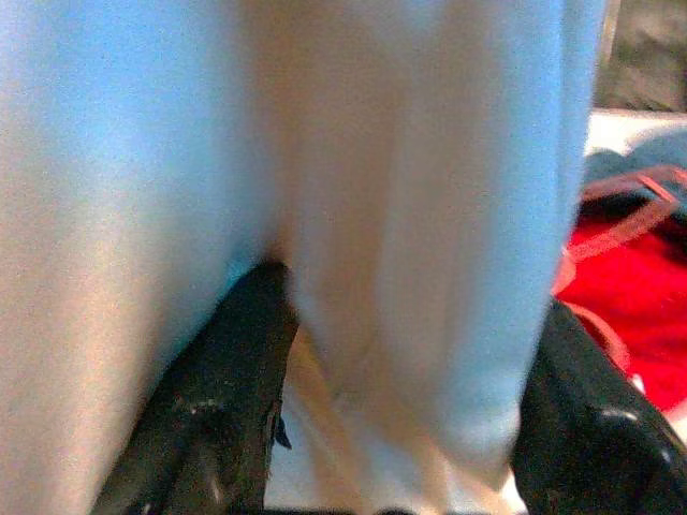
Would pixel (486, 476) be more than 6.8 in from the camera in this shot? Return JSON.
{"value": false}
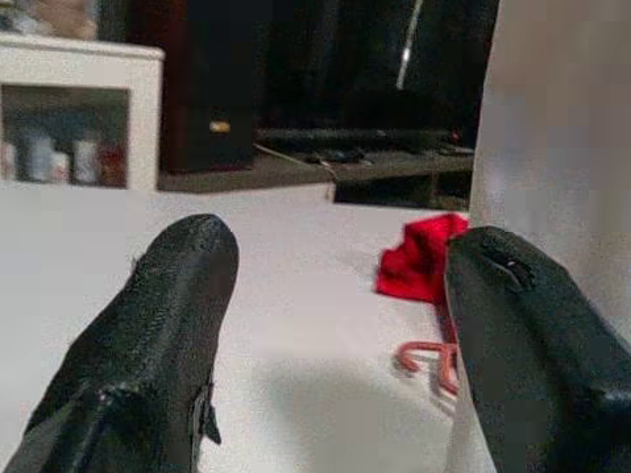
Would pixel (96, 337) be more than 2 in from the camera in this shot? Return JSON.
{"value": true}
